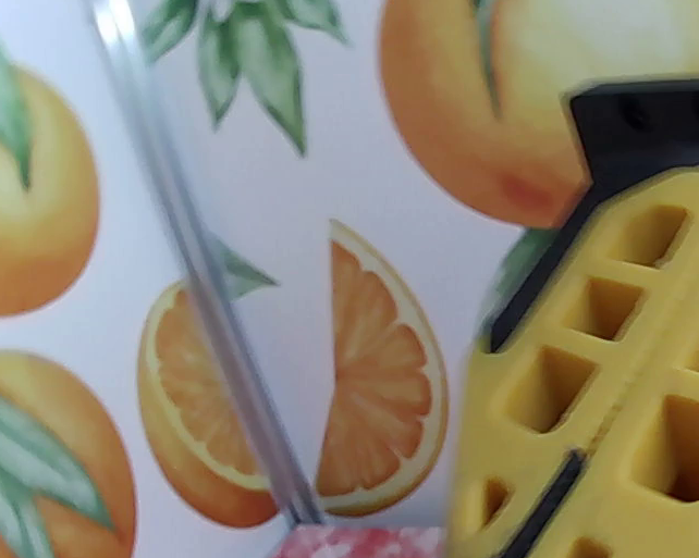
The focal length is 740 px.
camera to the point at x=267, y=123 distance pls 70.4 cm.
camera to the point at x=246, y=273 distance pls 78.2 cm.
camera to the point at x=38, y=338 distance pls 61.7 cm.
